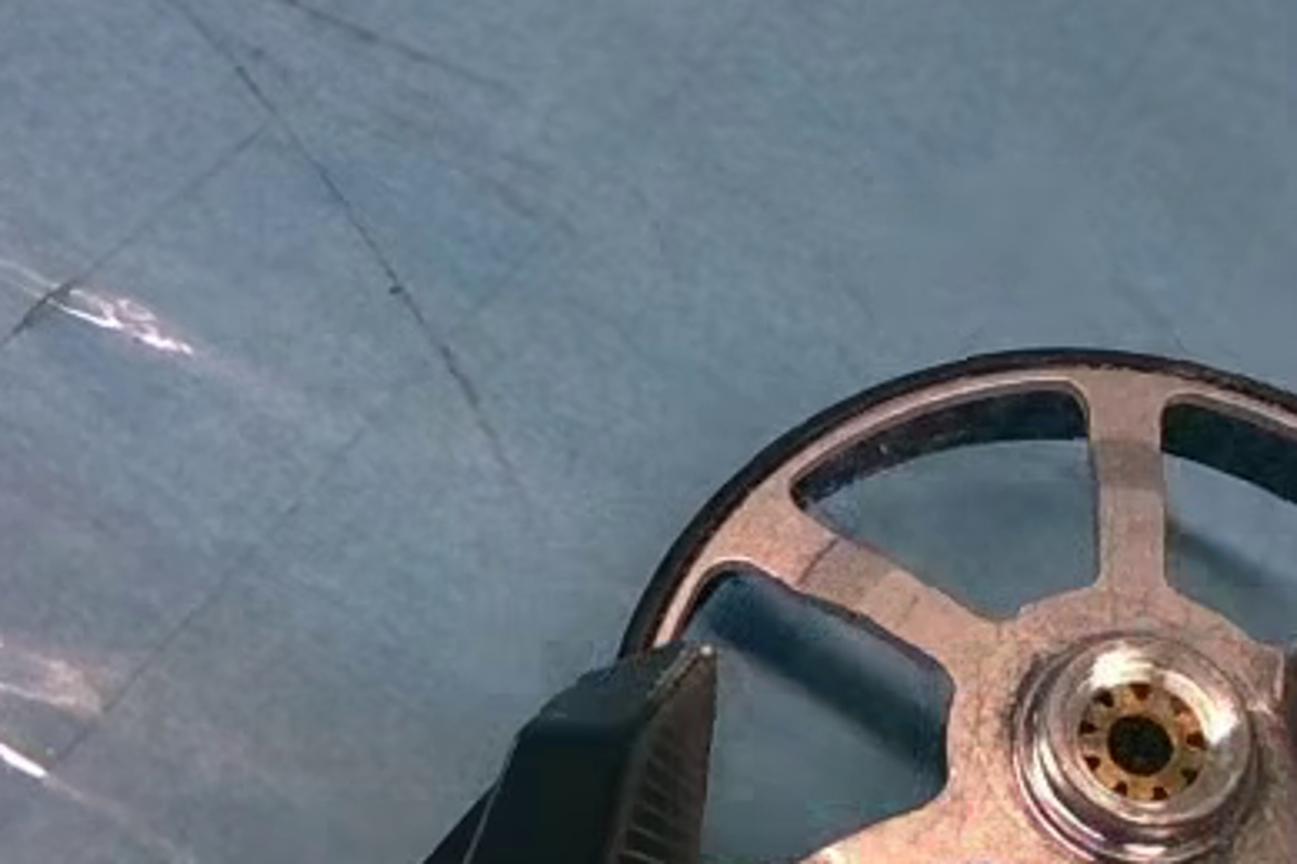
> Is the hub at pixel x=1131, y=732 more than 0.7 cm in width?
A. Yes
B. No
A
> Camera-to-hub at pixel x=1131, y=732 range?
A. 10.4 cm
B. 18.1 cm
A
